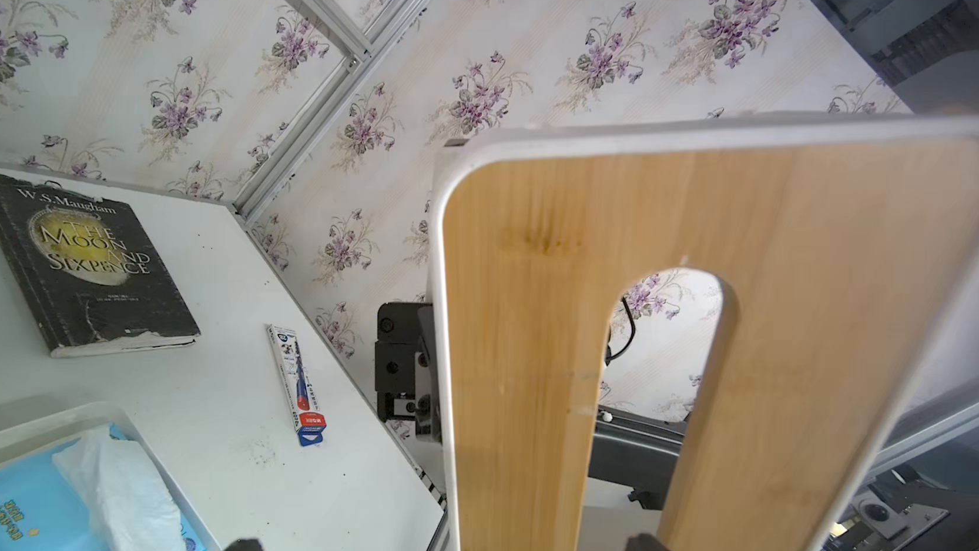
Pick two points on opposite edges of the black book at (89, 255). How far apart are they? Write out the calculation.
Real span ≈ 16.6 cm
Opposite edges: (21, 288), (143, 230)
Apparent span = √((143 - 21)² + (288 - 230)²) = 135 px
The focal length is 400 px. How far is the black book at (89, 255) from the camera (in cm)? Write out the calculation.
Distance from the camera = focal length × real span / apparent span = 400 × 16.6 / 135 = 49.2 cm
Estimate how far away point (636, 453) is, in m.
0.329
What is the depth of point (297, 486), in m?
0.528
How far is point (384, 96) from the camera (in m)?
0.770
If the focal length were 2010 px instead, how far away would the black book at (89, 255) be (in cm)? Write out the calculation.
Distance from the camera = focal length × real span / apparent span = 2010 × 16.6 / 135 = 247.2 cm
